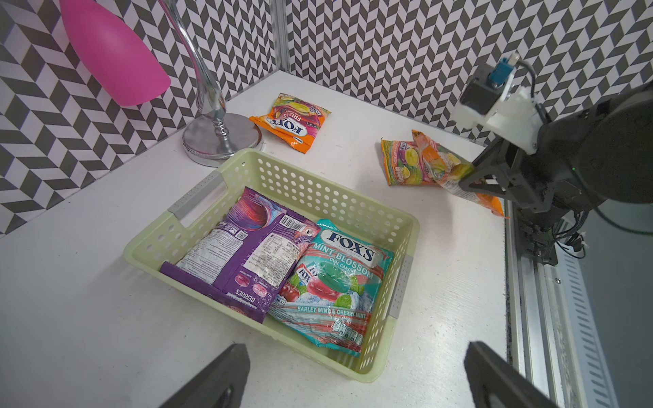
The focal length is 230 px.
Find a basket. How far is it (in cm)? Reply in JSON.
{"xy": [300, 190], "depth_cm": 38.5}
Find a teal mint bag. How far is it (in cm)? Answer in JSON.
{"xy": [323, 303], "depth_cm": 30.1}
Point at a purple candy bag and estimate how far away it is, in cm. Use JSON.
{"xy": [239, 265], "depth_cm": 29.5}
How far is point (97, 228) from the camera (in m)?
0.35
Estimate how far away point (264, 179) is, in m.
0.40
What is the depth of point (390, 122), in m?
0.63
